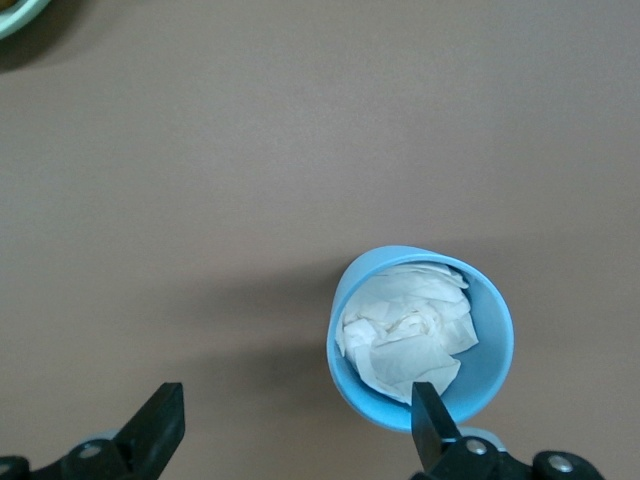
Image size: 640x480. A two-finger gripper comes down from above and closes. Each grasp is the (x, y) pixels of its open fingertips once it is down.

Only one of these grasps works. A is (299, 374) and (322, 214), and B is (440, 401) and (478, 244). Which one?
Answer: B

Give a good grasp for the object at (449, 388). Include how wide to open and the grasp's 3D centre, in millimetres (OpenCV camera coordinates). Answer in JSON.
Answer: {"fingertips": [[409, 232], [439, 391]], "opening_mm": 85, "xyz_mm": [52, 36, 197]}

